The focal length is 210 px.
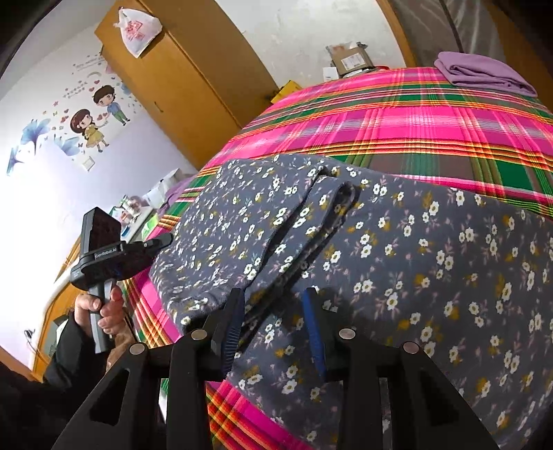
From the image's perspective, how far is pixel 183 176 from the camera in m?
1.488

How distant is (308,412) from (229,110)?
1.320 meters

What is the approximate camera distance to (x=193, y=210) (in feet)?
0.874

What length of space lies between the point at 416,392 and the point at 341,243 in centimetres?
11.1

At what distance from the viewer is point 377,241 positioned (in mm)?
128

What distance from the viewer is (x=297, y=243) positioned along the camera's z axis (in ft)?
0.467

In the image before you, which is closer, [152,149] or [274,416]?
[274,416]

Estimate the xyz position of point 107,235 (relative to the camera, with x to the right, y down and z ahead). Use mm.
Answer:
(-275, -3, 270)

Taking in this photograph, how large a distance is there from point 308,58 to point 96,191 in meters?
1.784

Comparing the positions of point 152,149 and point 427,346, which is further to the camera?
point 152,149

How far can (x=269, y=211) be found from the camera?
17.2 cm

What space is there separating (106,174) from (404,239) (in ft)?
6.003

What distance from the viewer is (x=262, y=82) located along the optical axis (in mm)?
1215

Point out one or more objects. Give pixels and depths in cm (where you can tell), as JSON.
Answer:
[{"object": "folded purple cloth", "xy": [480, 73]}, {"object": "wooden wardrobe", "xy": [194, 76], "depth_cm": 88.2}]

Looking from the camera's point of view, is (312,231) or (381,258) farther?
(312,231)

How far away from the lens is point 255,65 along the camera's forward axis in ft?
3.750

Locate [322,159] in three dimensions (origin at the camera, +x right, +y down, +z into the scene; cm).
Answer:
(4.7, -7.8, 19.7)

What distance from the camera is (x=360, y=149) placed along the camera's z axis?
0.695 feet
